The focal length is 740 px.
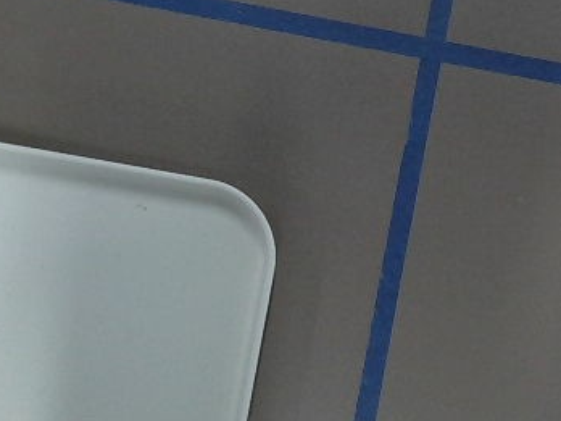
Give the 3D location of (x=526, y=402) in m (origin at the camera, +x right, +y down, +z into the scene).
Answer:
(0.115, 0.090, 0.339)

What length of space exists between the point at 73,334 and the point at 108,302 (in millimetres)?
22

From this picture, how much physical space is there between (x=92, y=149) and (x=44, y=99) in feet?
0.11

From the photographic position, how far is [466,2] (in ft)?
1.14

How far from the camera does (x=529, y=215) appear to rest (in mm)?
341

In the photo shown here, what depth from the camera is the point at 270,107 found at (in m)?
0.35

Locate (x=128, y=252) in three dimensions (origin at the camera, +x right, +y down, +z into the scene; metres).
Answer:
(-0.069, 0.019, 0.351)

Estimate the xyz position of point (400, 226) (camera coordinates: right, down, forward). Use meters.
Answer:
(0.056, 0.008, 0.346)

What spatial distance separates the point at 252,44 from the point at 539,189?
0.498 ft

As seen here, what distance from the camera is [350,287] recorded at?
0.35 m

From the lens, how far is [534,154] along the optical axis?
342 millimetres

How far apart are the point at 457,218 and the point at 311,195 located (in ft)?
0.23

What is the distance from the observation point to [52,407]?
0.35m

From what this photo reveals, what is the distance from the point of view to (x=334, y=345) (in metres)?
0.35

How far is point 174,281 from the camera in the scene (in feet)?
1.15

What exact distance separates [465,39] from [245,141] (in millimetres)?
114

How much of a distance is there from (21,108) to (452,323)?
22.4 cm

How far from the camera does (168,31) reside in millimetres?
357
